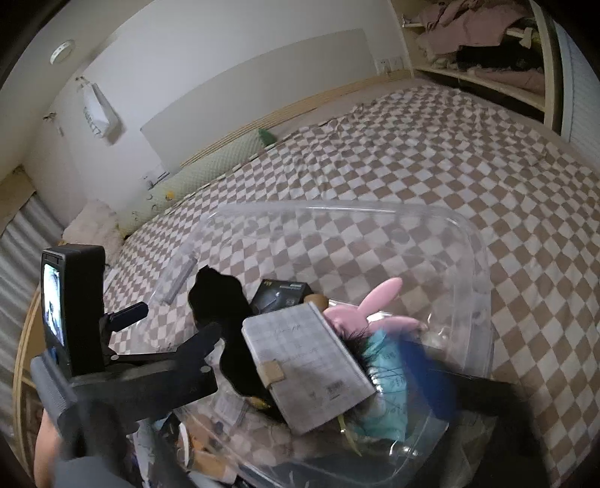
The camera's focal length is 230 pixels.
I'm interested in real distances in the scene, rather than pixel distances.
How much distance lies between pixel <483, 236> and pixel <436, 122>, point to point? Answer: around 48 cm
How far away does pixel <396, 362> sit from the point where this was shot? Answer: around 23 cm
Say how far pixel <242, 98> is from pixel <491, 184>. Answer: around 99 cm
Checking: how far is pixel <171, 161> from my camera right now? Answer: around 94 cm
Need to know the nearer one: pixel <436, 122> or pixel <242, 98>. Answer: pixel <436, 122>
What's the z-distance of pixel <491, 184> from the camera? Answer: around 38 cm
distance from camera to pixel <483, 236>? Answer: around 33 cm
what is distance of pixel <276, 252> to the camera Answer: around 52 cm
